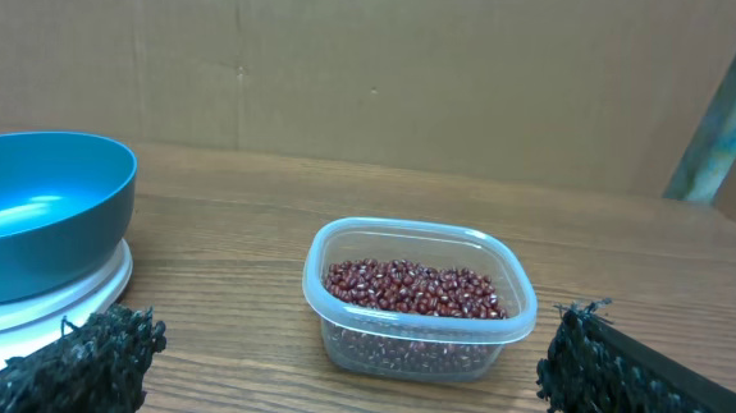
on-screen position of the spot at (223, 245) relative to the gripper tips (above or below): above
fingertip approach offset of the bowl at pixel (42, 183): 0.254 m
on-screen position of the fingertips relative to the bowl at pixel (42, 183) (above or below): below
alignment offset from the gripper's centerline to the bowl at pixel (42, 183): left: 0.277 m; down: 0.082 m
